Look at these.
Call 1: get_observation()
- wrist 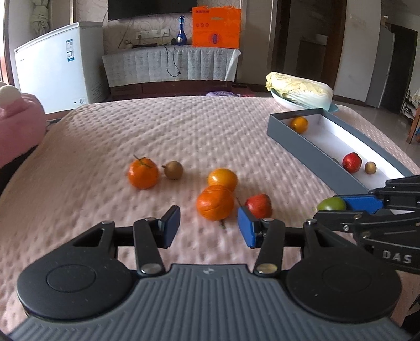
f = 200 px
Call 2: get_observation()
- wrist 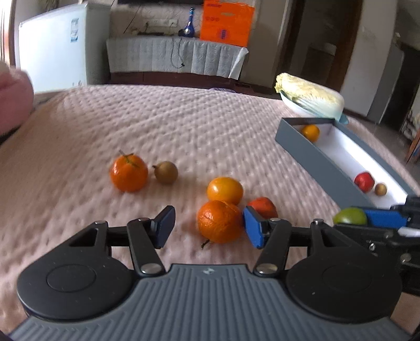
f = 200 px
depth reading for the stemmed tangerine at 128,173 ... 176 mm.
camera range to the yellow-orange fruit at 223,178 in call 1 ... 224 mm.
